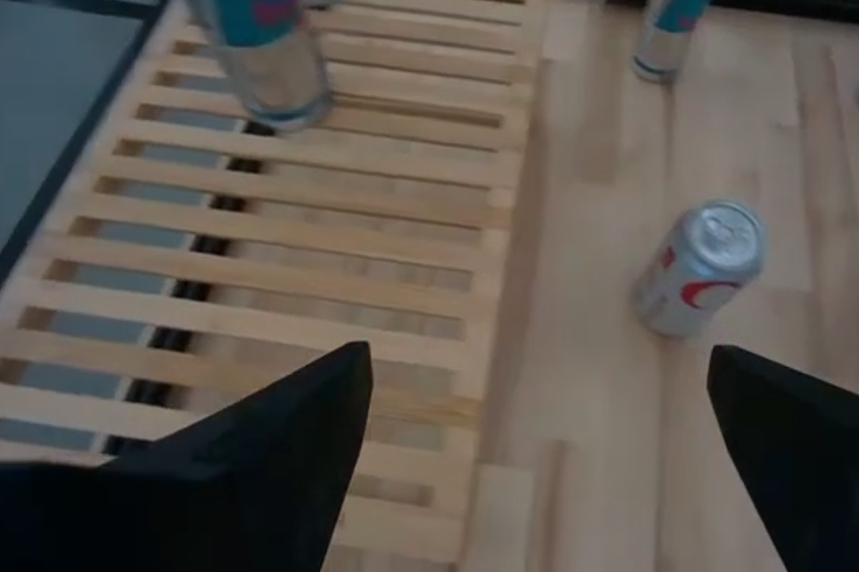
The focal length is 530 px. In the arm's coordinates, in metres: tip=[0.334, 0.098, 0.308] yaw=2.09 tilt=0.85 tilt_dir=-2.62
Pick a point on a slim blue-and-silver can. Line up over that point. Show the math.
Slim blue-and-silver can: at (248, 12)
Going straight down, the gripper lands at: (524, 514)
Gap right in the image: about -0.129 m
Gap up in the image: about 0.189 m
Image right, in the arm's axes = (cos(yaw), sin(yaw)) = (cos(2.09), sin(2.09)) = (-0.496, 0.868)
Image up, in the arm's axes = (-sin(yaw), cos(yaw)) = (-0.868, -0.496)
Move = gap right * image right + gap up * image up = -0.129 * (-0.496, 0.868) + 0.189 * (-0.868, -0.496) = (-0.100, -0.206) m
Target = tip + move = (0.334, 0.098) + (-0.100, -0.206) = (0.234, -0.108) m
Distance to move = sqrt((-0.100)^2 + (-0.206)^2) = 0.229 m
Already lined up (within 0.02 m)? 0.229 >= 0.02, so no
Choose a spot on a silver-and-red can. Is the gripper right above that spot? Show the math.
Silver-and-red can: at (708, 258)
Going straight down, the gripper lands at: (524, 514)
Gap right in the image: about 0.119 m
Gap up in the image: about 0.140 m
Image right, in the arm's axes = (cos(yaw), sin(yaw)) = (cos(2.09), sin(2.09)) = (-0.496, 0.868)
Image up, in the arm's axes = (-sin(yaw), cos(yaw)) = (-0.868, -0.496)
Move = gap right * image right + gap up * image up = 0.119 * (-0.496, 0.868) + 0.140 * (-0.868, -0.496) = (-0.181, 0.034) m
Target = tip + move = (0.334, 0.098) + (-0.181, 0.034) = (0.153, 0.132) m
Distance to move = sqrt((-0.181)^2 + 0.034^2) = 0.184 m
Lined up (within 0.02 m)? 0.184 >= 0.02, so no
